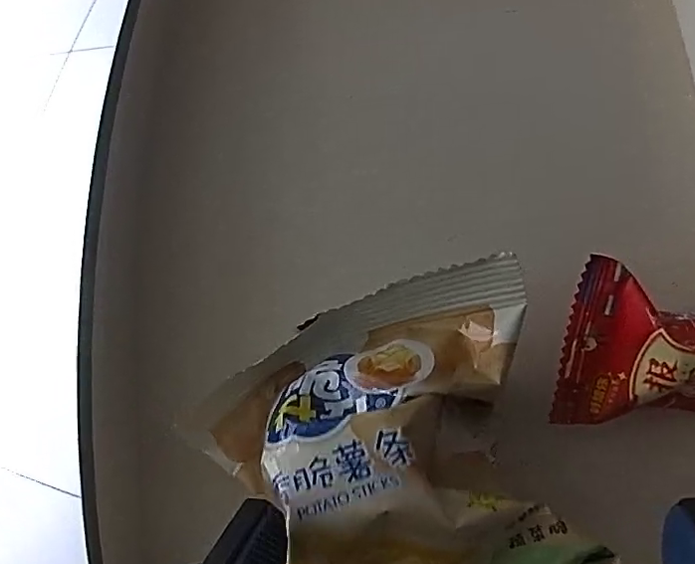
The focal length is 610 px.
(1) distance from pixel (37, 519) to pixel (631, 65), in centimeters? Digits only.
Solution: 97.5
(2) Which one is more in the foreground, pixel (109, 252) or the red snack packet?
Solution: red snack packet
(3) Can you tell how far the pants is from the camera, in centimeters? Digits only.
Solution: Pants not visible.
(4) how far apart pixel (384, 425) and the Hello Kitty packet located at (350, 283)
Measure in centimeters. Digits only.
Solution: Hello Kitty packet not visible.
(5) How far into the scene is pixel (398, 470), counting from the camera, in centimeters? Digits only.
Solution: 12.1
